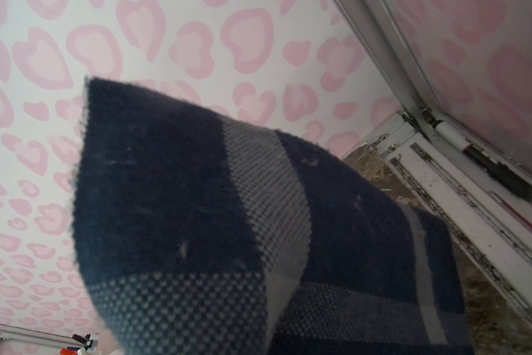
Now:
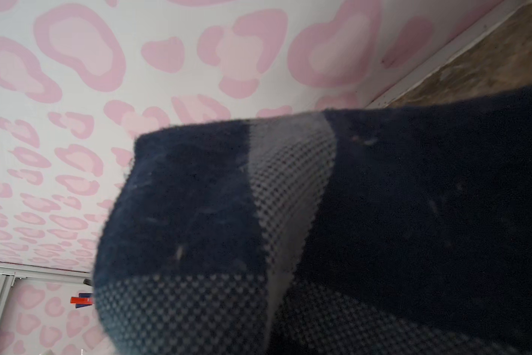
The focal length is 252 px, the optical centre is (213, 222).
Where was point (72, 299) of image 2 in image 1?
[63, 350]
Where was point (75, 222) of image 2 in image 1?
hidden
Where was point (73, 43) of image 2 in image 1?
hidden
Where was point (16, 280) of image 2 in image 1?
[0, 341]
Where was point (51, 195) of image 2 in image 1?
hidden
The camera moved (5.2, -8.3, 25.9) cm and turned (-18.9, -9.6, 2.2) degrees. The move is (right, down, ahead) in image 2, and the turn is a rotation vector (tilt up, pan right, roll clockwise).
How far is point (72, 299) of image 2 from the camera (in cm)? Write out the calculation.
Same point in image 1: (63, 350)
Lens distortion: small, but non-square pixels can throw off triangulation
Depth ≈ 63.0 cm
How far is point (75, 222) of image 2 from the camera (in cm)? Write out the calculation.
Same point in image 1: hidden, so can't triangulate
Depth ≈ 52.9 cm
